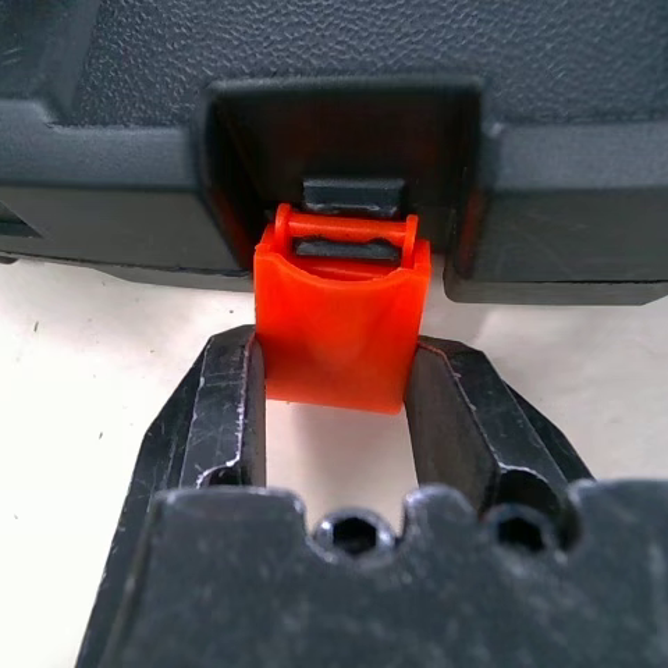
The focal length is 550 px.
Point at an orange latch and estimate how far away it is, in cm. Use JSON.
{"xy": [338, 320], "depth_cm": 8.8}
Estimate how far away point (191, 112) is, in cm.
7.0
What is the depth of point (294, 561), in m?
0.05
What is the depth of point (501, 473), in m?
0.06
